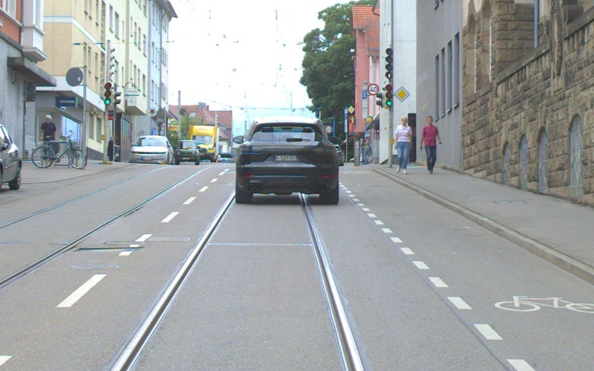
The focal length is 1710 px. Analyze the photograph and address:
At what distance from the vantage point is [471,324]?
13382 mm

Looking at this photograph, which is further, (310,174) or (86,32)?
(86,32)

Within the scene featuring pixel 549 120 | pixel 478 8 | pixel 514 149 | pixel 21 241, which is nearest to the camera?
pixel 21 241

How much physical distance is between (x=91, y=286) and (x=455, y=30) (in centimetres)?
4264

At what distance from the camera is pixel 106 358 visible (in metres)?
11.1

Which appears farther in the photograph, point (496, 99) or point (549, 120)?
point (496, 99)

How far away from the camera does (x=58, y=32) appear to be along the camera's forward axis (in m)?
65.0

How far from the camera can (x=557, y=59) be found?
35236mm

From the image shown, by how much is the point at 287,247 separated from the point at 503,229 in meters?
5.41

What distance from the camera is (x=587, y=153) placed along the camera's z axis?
32016 mm

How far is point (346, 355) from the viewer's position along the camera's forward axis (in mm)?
11347

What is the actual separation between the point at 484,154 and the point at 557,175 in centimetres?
1284

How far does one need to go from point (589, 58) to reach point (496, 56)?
14.5 meters

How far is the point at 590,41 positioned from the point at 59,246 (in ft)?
45.2

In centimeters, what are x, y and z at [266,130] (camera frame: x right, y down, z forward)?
(-57, -101, 3157)

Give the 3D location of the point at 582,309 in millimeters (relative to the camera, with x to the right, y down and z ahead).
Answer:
(2458, 1058, 14724)

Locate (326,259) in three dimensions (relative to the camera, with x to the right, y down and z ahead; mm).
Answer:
(340, 835, 19353)

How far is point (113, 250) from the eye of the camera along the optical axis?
20.0 m

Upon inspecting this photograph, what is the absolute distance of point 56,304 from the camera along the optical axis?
14321 millimetres

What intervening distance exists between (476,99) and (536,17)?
26.8 ft

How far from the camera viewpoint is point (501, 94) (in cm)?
4458

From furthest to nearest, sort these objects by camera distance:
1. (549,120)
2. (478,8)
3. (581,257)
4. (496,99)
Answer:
(478,8) > (496,99) > (549,120) > (581,257)
